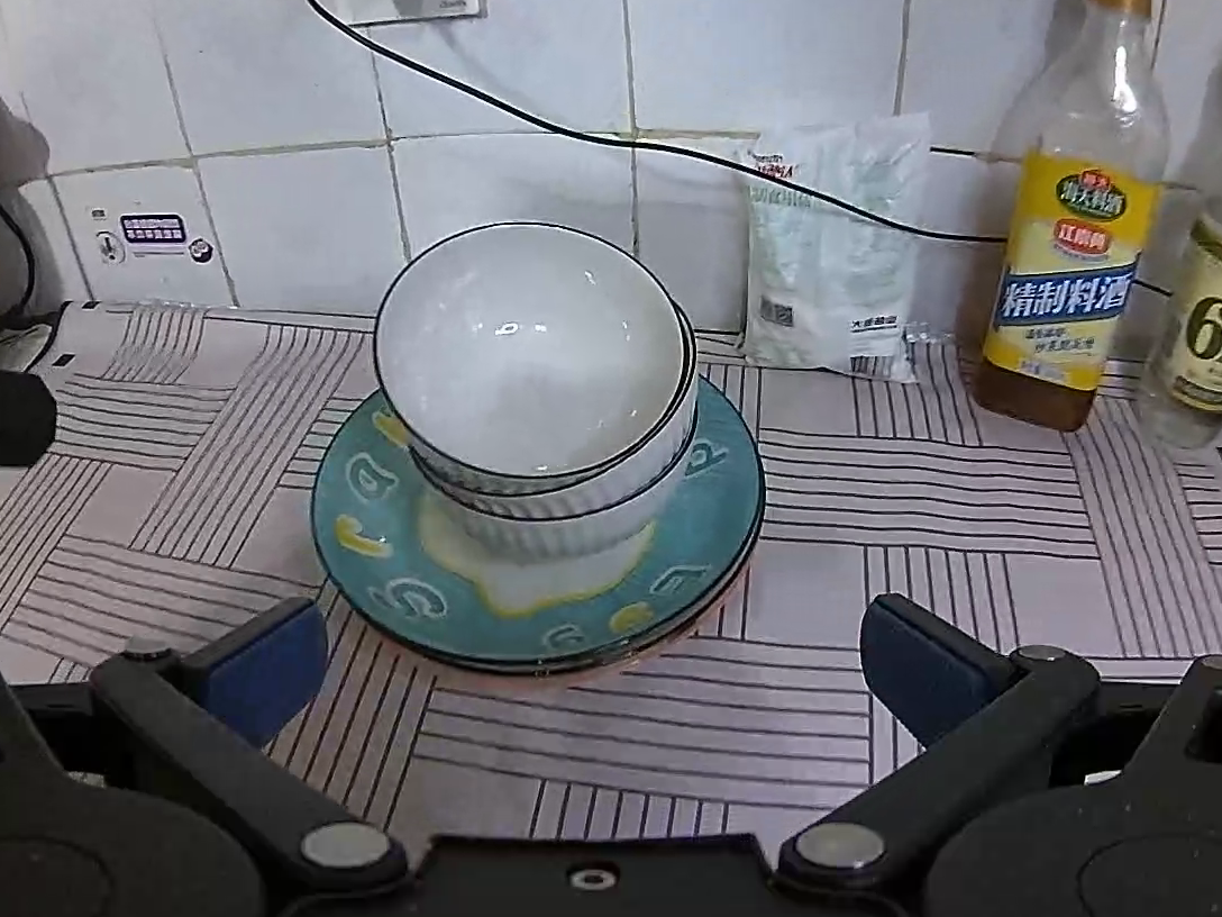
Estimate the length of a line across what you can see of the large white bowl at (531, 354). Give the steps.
Physical size ~ 11.9 cm
Edge pixels: (395, 413), (665, 293)
Size in the image = sqrt((665 - 395)**2 + (413 - 293)**2) = 295 px
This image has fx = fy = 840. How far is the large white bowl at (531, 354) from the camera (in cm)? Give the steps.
Distance from the camera = focal length * physical size / size in the image = 840 * 11.9 / 295 = 33.9 cm
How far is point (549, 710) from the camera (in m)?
0.336
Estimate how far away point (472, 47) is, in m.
0.445
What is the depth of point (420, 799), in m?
0.305
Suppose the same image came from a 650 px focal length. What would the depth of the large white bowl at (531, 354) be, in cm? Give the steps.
Distance from the camera = focal length * physical size / size in the image = 650 * 11.9 / 295 = 26.2 cm
